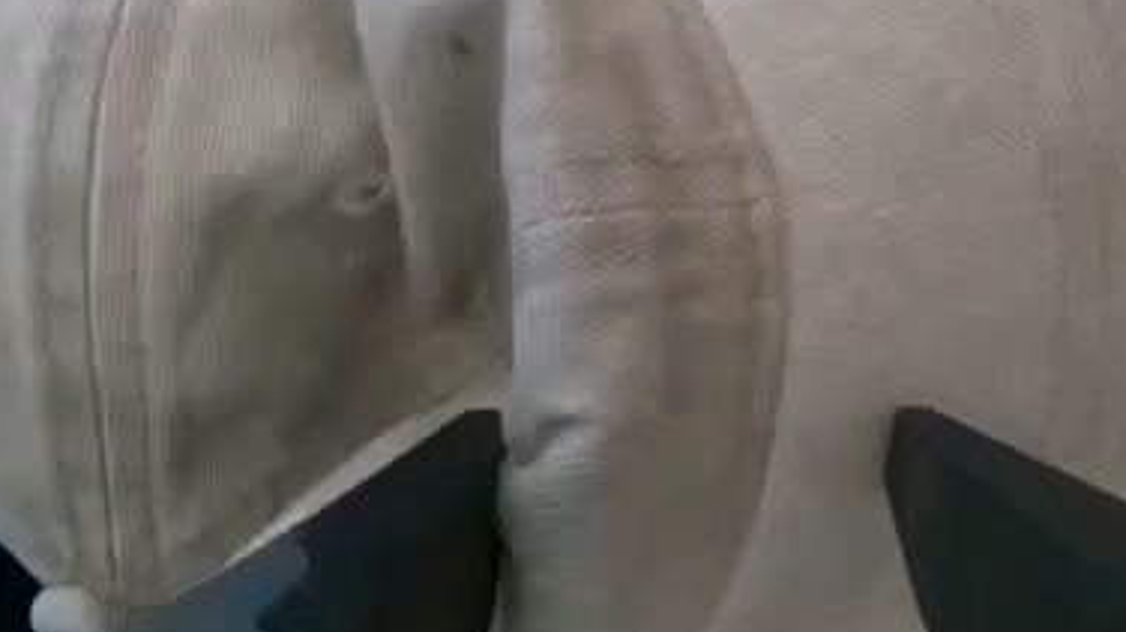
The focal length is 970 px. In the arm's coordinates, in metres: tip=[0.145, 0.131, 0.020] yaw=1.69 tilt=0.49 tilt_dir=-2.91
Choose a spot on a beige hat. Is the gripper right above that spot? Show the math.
Beige hat: at (639, 163)
Going straight down, the gripper lands at: (705, 459)
Offset right in the picture ≈ -0.007 m
Offset up in the picture ≈ 0.029 m
Picture right, in the arm's axes = (cos(yaw), sin(yaw)) = (cos(1.69), sin(1.69)) = (-0.119, 0.993)
Picture up, in the arm's axes = (-sin(yaw), cos(yaw)) = (-0.993, -0.119)
Move = offset right · picture right + offset up · picture up = -0.007 · (-0.119, 0.993) + 0.029 · (-0.993, -0.119) = (-0.028, -0.010) m
Target = tip + move = (0.145, 0.131) + (-0.028, -0.010) = (0.117, 0.121) m
Distance to move = √((-0.028)² + (-0.010)²) = 0.030 m
Lined up (within 0.02 m)? 0.030 ≥ 0.02, so no
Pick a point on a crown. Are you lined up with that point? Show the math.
Crown: at (609, 313)
Going straight down, the gripper lands at: (705, 459)
Offset right in the picture ≈ -0.009 m
Offset up in the picture ≈ 0.014 m
Picture right, in the arm's axes = (cos(yaw), sin(yaw)) = (cos(1.69), sin(1.69)) = (-0.119, 0.993)
Picture up, in the arm's axes = (-sin(yaw), cos(yaw)) = (-0.993, -0.119)
Move = offset right · picture right + offset up · picture up = -0.009 · (-0.119, 0.993) + 0.014 · (-0.993, -0.119) = (-0.013, -0.011) m
Target = tip + move = (0.145, 0.131) + (-0.013, -0.011) = (0.132, 0.120) m
Distance to move = √((-0.013)² + (-0.011)²) = 0.017 m
Lined up (within 0.02 m)? 0.017 < 0.02, so yes
